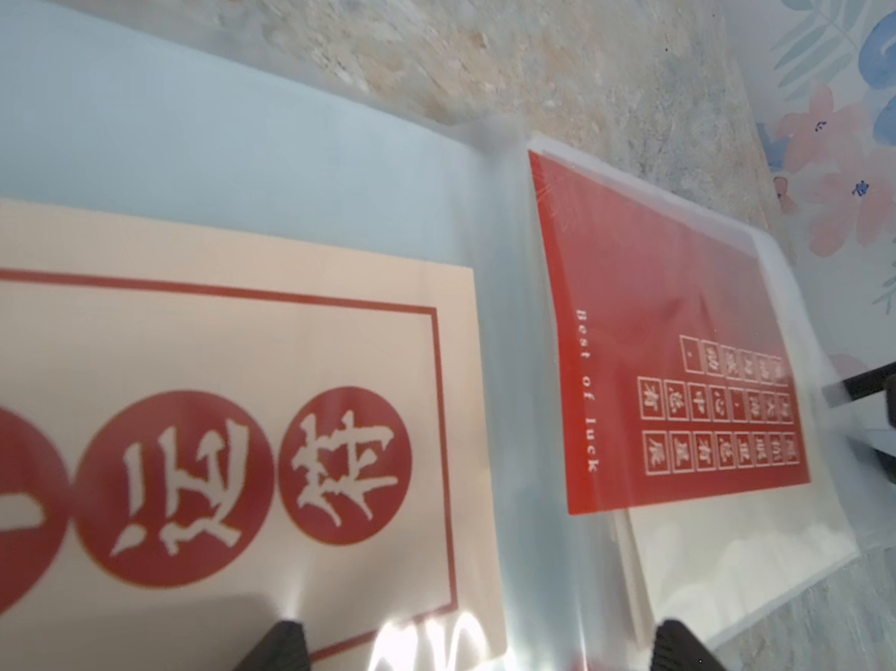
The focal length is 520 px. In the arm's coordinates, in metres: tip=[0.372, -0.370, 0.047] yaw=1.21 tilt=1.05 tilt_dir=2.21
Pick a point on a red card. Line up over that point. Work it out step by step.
Red card: pixel (674, 365)
Going straight down, the gripper lands at: (424, 630)
Gap right in the image ≈ 0.076 m
Gap up in the image ≈ 0.065 m
Image right, in the arm's axes = (cos(yaw), sin(yaw)) = (cos(1.21), sin(1.21)) = (0.353, 0.936)
Image up, in the arm's axes = (-sin(yaw), cos(yaw)) = (-0.936, 0.353)
Move = gap right × image right + gap up × image up = 0.076 × (0.353, 0.936) + 0.065 × (-0.936, 0.353) = (-0.034, 0.094) m
Target = tip + move = (0.372, -0.370) + (-0.034, 0.094) = (0.338, -0.276) m
Length of the move = √((-0.034)² + 0.094²) = 0.100 m
Lined up to begin with (within 0.02 m)? 0.100 ≥ 0.02, so no
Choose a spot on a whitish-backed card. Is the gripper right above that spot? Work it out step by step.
Whitish-backed card: pixel (109, 439)
Going straight down, the gripper lands at: (424, 630)
Gap right in the image ≈ -0.061 m
Gap up in the image ≈ 0.031 m
Image right, in the arm's axes = (cos(yaw), sin(yaw)) = (cos(1.21), sin(1.21)) = (0.353, 0.936)
Image up, in the arm's axes = (-sin(yaw), cos(yaw)) = (-0.936, 0.353)
Move = gap right × image right + gap up × image up = -0.061 × (0.353, 0.936) + 0.031 × (-0.936, 0.353) = (-0.051, -0.046) m
Target = tip + move = (0.372, -0.370) + (-0.051, -0.046) = (0.321, -0.416) m
Length of the move = √((-0.051)² + (-0.046)²) = 0.069 m
Lined up (within 0.02 m)? 0.069 ≥ 0.02, so no
